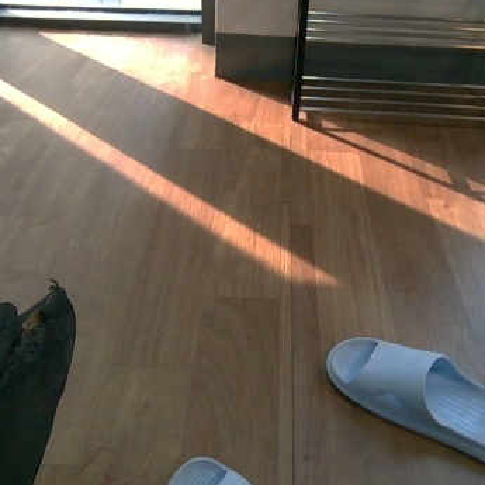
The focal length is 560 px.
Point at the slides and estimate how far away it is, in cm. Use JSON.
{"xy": [432, 401], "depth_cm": 62.9}
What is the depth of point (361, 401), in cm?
64.4
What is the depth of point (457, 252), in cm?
88.3
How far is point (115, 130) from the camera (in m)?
1.195
